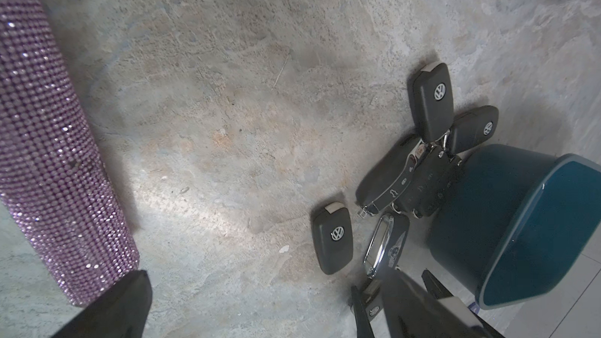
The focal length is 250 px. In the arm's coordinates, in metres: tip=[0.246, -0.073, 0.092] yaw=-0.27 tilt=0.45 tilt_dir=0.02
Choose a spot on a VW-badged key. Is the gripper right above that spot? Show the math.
VW-badged key: pixel (333, 238)
Spot straight below the gripper: (214, 178)
Gap right in the picture ≈ 0.088 m
Gap up in the picture ≈ -0.062 m
Picture right, in the arm's axes = (cos(yaw), sin(yaw)) = (cos(-0.27), sin(-0.27)) = (0.964, -0.267)
Picture up, in the arm's axes = (-sin(yaw), cos(yaw)) = (0.267, 0.964)
Move = gap right × picture right + gap up × picture up = 0.088 × (0.964, -0.267) + (-0.062) × (0.267, 0.964) = (0.068, -0.083) m
Target = tip + move = (0.246, -0.073) + (0.068, -0.083) = (0.314, -0.156) m
Distance to move = √(0.068² + (-0.083)²) = 0.107 m
Lined up (within 0.02 m)? 0.107 ≥ 0.02, so no
